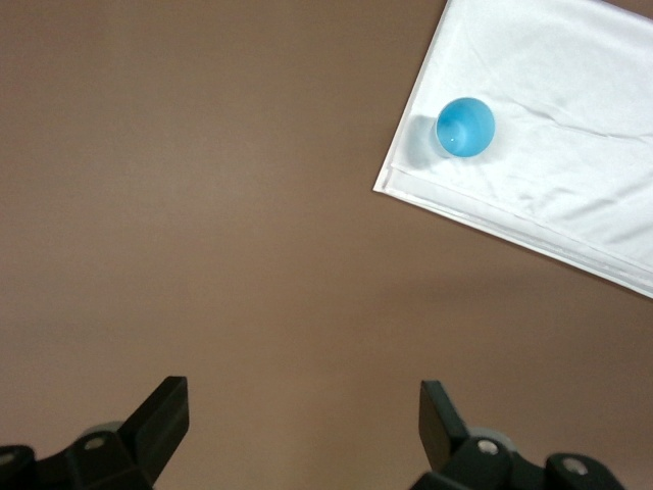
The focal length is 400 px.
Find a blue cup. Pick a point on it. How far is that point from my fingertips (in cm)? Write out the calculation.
Where the fingertips would meet: pixel (304, 399), depth ≈ 16.4 cm
Blue cup: pixel (465, 121), depth ≈ 50.3 cm
Ahead = object depth - fingertip depth = 50.3 - 16.4 = 33.9 cm
Right of the fingertips ≈ 18.4 cm
Down from the fingertips ≈ -22.5 cm
Distance = √(ahead² + right² + down²) = √(33.9² + 18.4² + (-22.5)²) = 44.7 cm
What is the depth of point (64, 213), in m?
0.613
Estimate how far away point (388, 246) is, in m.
0.606
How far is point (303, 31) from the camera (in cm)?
56.9
